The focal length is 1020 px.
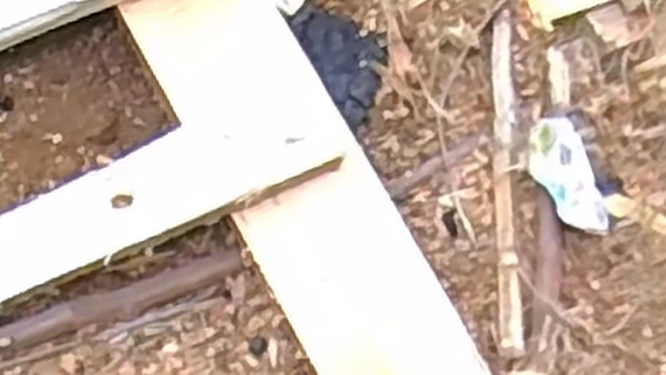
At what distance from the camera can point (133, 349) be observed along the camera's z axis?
0.596 m

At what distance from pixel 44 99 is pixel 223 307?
0.171m

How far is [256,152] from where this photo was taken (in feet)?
1.898

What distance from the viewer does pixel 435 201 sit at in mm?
665

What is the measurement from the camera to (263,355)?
60.7 cm

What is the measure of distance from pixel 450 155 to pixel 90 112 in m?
0.236

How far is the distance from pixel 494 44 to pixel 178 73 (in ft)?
0.782

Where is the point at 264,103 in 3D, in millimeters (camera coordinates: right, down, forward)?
(-41, -50, 611)

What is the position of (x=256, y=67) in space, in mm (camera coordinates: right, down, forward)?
(-47, -74, 627)

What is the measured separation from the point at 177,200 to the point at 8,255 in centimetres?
9.6

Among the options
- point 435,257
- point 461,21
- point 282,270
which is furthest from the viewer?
point 461,21

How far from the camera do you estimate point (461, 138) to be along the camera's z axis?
0.692 meters

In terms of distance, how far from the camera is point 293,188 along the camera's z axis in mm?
599

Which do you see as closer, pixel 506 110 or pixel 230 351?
pixel 230 351

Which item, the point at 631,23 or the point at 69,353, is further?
the point at 631,23

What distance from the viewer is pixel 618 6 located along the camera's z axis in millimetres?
749

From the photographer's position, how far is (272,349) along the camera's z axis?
608 mm

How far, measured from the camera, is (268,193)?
0.581 m

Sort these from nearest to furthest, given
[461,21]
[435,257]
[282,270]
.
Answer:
[282,270] → [435,257] → [461,21]

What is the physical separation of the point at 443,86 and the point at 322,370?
235 millimetres

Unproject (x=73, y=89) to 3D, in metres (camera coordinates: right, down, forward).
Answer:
(-0.164, -0.062, 0.634)

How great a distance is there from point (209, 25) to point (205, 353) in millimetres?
201

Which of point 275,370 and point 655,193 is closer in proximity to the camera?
point 275,370
